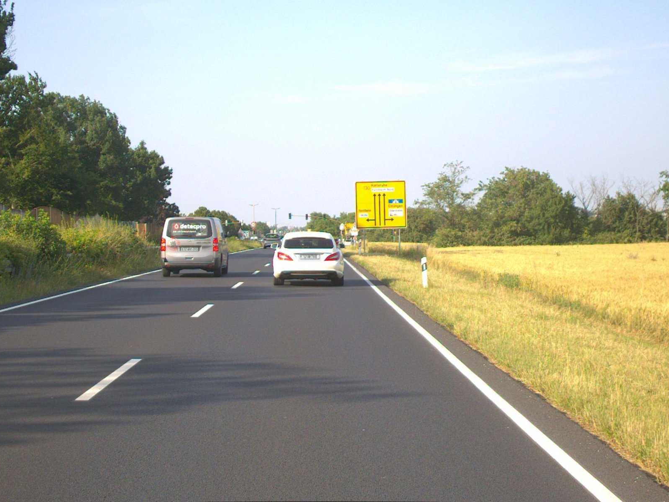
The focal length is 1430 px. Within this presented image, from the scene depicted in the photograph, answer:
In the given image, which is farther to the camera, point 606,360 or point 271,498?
point 606,360

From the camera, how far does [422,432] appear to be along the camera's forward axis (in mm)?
10847

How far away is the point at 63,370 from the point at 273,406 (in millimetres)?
3817

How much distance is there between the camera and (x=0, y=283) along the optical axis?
28.3 m

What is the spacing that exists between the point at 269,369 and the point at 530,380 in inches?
113

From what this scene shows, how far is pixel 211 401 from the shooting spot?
1248 centimetres

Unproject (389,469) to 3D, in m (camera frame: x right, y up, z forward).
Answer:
(0.35, -1.40, 9.25)

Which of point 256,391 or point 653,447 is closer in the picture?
point 653,447

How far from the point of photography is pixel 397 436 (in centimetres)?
1056

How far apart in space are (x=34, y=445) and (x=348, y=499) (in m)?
2.96

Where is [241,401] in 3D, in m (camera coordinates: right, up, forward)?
(-0.82, -1.32, 12.68)

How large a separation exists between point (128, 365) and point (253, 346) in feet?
10.6

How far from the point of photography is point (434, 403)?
12.5m

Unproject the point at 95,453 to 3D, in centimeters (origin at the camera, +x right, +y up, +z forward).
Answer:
(-163, -137, 975)

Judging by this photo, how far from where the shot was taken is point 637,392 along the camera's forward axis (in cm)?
1360

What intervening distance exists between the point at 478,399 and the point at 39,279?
2294cm

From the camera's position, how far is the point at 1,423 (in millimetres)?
11076

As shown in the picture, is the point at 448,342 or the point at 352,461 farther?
the point at 448,342

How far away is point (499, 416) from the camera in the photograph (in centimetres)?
1173

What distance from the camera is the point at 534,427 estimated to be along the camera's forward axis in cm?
1100

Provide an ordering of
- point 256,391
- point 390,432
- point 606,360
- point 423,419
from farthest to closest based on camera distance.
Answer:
point 606,360 > point 256,391 > point 423,419 > point 390,432

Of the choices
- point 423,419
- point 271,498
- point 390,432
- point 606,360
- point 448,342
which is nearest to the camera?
point 271,498

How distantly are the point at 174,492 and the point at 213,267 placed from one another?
115 feet
